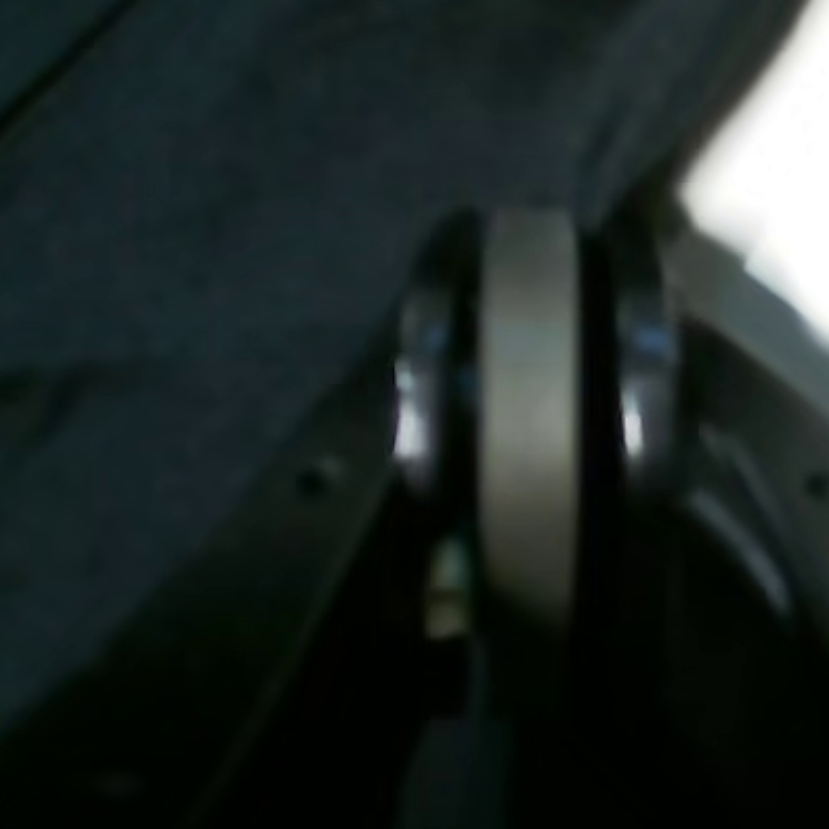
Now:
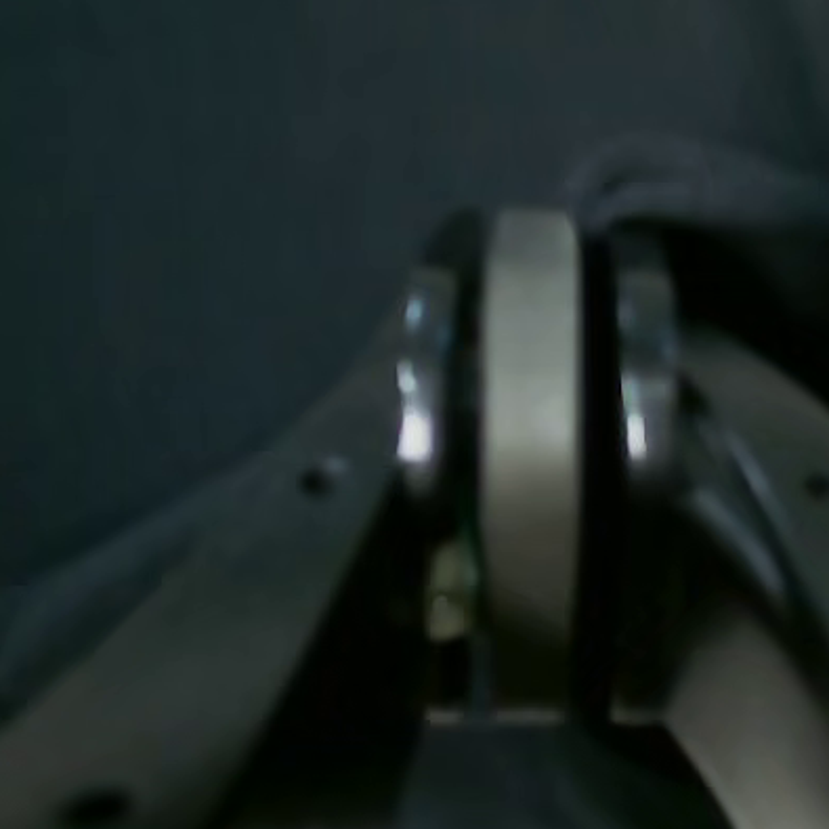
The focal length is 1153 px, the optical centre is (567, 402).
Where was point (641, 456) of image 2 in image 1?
on the gripper
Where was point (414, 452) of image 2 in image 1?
on the gripper
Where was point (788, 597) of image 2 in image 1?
on the gripper
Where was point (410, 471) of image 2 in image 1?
on the gripper
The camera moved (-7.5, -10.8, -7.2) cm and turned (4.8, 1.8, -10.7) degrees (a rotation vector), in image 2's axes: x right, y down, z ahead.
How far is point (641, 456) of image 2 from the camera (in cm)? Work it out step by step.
In image 1: it moves with the camera, so can't triangulate
Depth by eye: about 9.1 cm
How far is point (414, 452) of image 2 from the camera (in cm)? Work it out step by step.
In image 1: it moves with the camera, so can't triangulate
Depth by eye: about 9.0 cm
